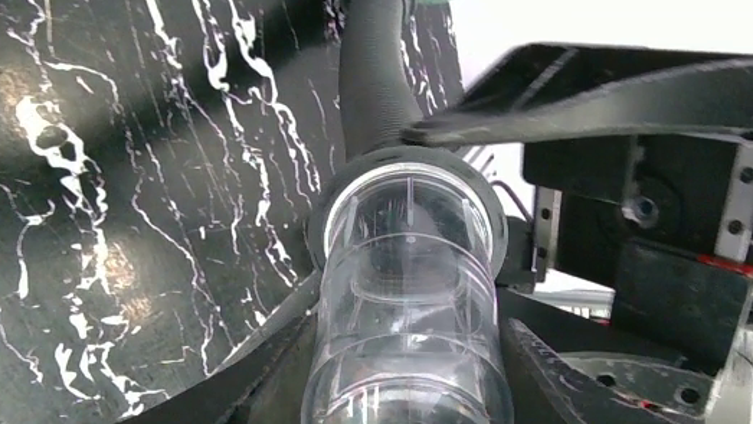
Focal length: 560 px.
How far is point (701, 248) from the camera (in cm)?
22.1
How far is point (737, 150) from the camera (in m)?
0.20
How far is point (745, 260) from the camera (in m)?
0.21
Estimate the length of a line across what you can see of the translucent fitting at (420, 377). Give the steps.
Physical size ≈ 4.1 cm
Edge pixels: (311, 376), (503, 379)
Size in the image = sqrt((503 - 311)^2 + (379 - 376)^2) = 192 px
